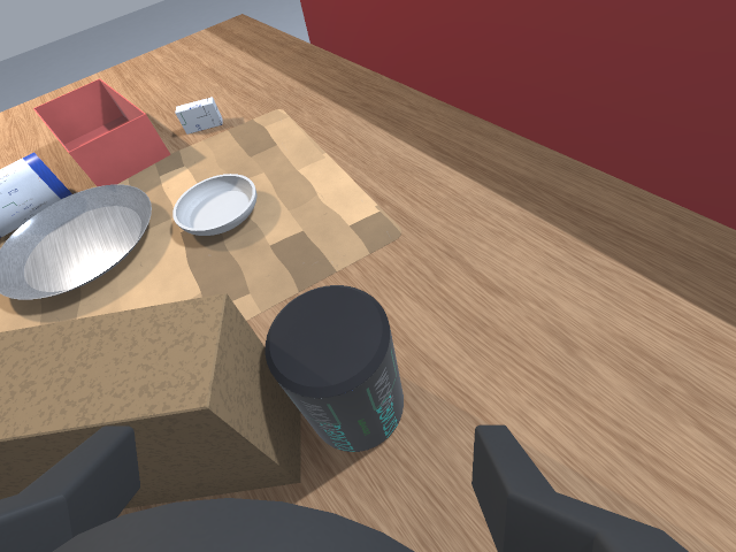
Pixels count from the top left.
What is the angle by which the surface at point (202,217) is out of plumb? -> 90 degrees
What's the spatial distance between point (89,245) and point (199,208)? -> 13.7cm
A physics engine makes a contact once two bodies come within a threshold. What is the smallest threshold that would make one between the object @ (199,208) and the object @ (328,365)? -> 21.2cm
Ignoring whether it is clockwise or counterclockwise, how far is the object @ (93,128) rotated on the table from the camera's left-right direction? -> 47 degrees
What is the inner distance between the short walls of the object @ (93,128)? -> 19.5cm
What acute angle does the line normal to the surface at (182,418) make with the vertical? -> 89 degrees
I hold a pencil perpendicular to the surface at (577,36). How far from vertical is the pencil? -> 90 degrees
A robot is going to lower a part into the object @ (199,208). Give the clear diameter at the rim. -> 9.3cm
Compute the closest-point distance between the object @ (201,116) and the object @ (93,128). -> 4.2cm
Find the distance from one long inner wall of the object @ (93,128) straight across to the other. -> 10.4cm
